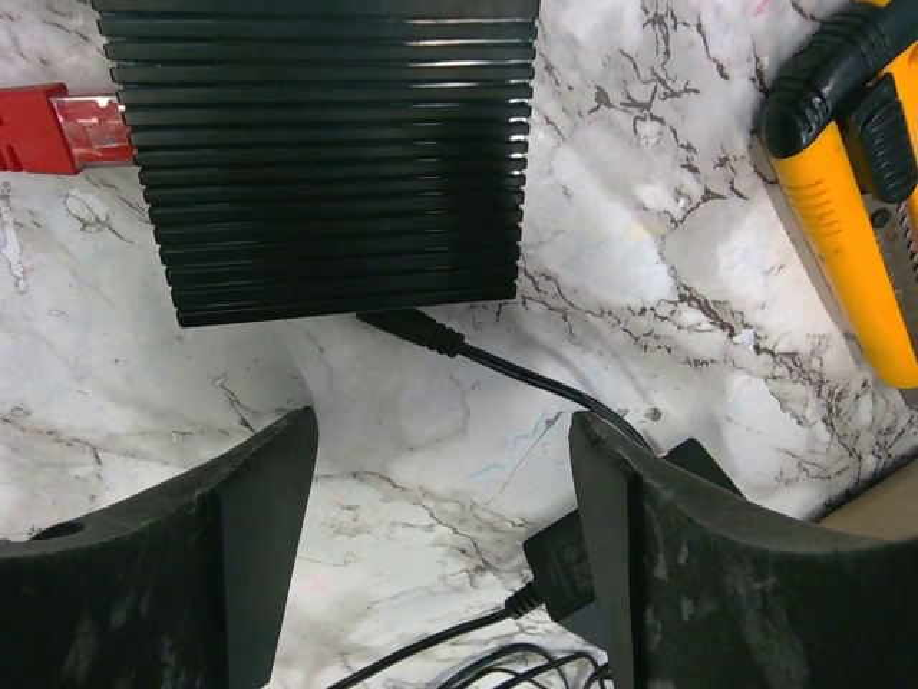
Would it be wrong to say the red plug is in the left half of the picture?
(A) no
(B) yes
(A) no
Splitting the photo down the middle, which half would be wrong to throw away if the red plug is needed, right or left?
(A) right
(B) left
(B) left
